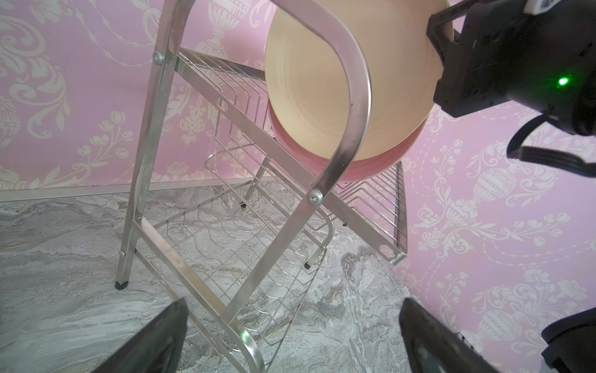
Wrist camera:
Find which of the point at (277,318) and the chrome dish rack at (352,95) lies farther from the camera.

point at (277,318)

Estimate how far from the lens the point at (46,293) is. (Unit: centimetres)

28.0

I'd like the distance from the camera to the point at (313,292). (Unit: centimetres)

52.1

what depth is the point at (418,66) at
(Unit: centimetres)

22.3

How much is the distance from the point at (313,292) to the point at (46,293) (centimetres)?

45.1

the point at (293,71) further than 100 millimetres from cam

Yes.

